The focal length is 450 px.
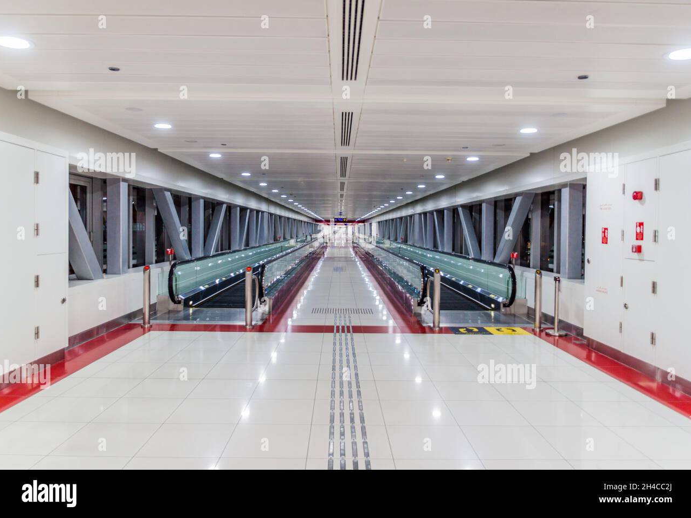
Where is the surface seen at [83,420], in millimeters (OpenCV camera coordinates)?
(-2328, 1438, 4038)

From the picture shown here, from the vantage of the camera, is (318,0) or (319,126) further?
(319,126)

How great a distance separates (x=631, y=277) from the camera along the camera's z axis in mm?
5911

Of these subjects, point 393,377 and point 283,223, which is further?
point 283,223

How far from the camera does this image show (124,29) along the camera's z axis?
12.0 feet

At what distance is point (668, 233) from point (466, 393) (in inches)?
119

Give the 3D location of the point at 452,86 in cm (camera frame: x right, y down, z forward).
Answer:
(122, -196, 516)

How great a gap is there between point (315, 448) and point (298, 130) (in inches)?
210

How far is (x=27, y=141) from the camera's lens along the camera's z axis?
524 cm

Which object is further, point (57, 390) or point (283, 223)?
point (283, 223)

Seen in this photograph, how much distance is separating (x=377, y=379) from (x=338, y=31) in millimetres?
3634

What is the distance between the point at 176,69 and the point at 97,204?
5.39 metres

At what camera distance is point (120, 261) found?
28.2ft

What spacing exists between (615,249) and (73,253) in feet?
26.8

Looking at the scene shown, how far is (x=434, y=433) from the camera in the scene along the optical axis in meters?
3.80

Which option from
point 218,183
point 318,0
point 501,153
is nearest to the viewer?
point 318,0

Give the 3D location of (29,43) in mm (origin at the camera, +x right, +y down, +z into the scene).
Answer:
(-2732, -1867, 3928)

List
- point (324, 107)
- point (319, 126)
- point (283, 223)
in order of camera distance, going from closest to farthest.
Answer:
point (324, 107)
point (319, 126)
point (283, 223)

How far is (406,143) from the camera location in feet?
28.0

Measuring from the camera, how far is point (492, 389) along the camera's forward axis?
195 inches

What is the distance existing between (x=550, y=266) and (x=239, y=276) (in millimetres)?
9375

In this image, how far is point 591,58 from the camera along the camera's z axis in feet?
13.7

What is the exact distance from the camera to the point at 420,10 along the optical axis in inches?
130
